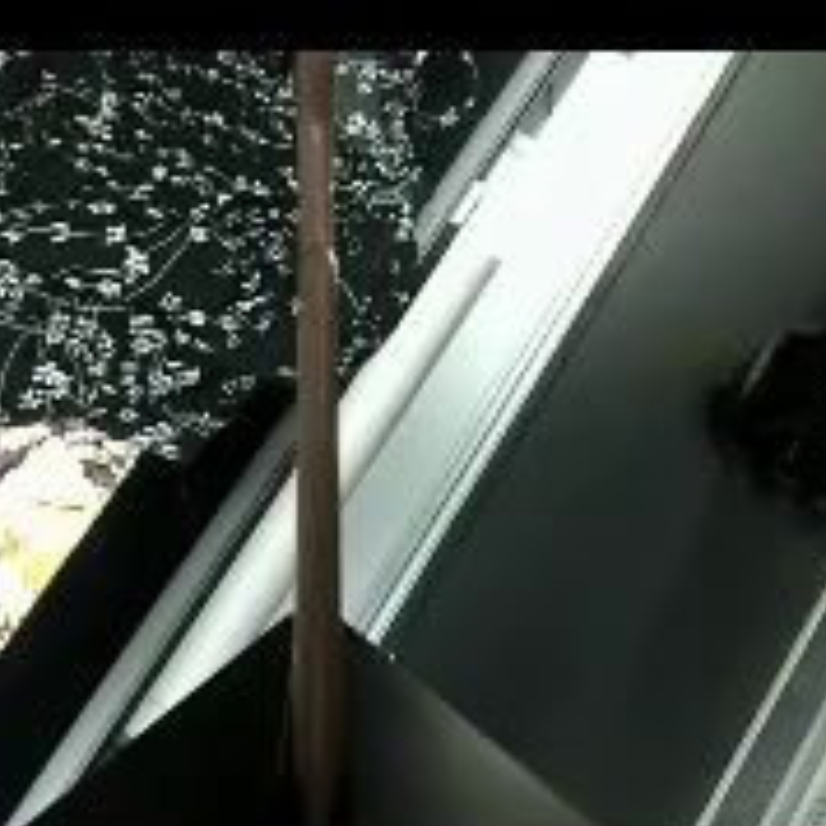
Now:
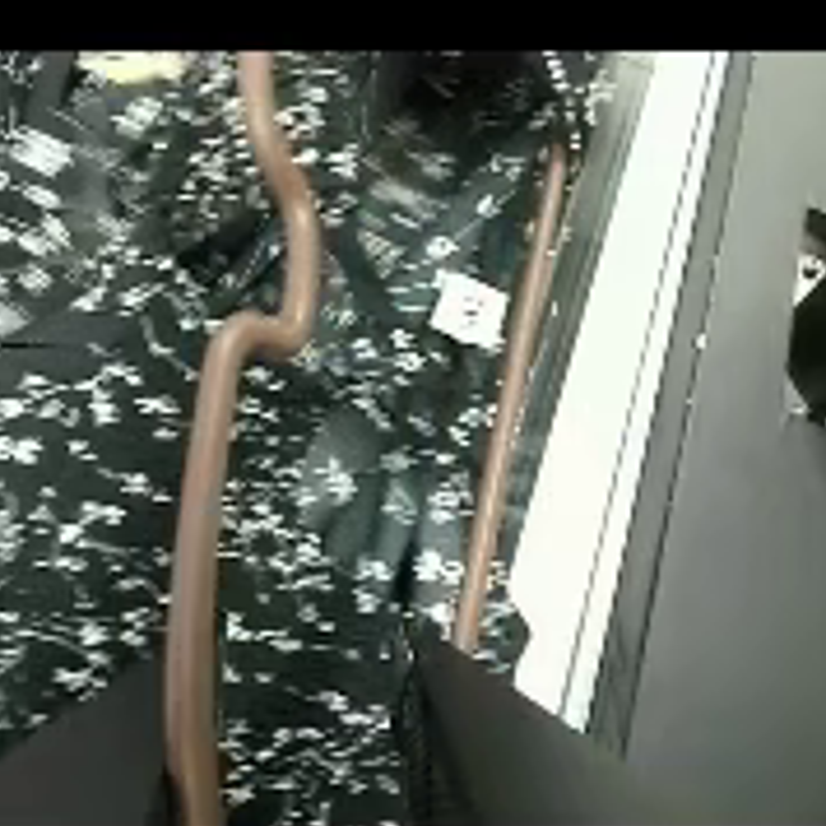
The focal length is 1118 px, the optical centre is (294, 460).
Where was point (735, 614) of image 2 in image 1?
[783, 145]
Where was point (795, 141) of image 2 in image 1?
out of view
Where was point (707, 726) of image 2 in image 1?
[728, 227]
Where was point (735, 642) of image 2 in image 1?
[775, 167]
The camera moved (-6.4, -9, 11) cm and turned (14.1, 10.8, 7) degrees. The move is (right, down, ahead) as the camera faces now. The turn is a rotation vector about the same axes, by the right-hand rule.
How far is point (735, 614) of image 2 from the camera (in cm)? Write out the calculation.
In image 1: (783, 145)
Lens distortion: small
Without the rotation = (783, 145) rotated by (-14.1, -10.8, -7) degrees = (513, 399)
Parallax in x = 513 − 735 = -222 px
Pixels from centre = 513 − 294 = 219 px
Depth = (focal length × move right − pixels from centre × move ahead) / parallax = (1118 × (-6.4) − 219 × 11) / (-222) = (-7155.2 − 2409) / (-222) = -9564.2 / (-222) = 43.1 cm
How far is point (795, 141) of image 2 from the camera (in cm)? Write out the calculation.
In image 1: out of view, so can't triangulate
Estimated depth ≈ 54.5 cm
